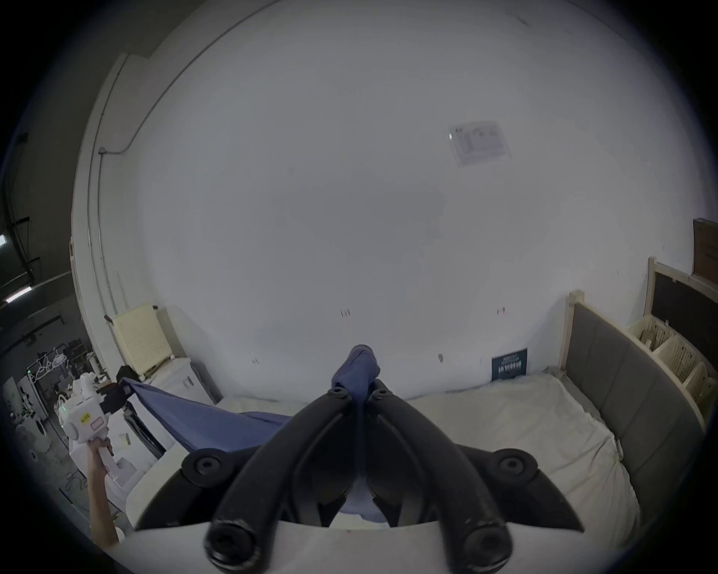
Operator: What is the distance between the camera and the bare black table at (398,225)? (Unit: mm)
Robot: I don't see any bare black table in this image.
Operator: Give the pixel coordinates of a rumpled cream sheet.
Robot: (506,419)
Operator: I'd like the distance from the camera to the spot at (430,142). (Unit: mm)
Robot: 617 mm
